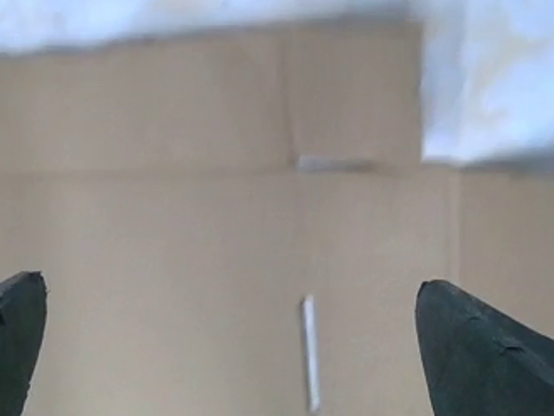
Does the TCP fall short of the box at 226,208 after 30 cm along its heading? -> no
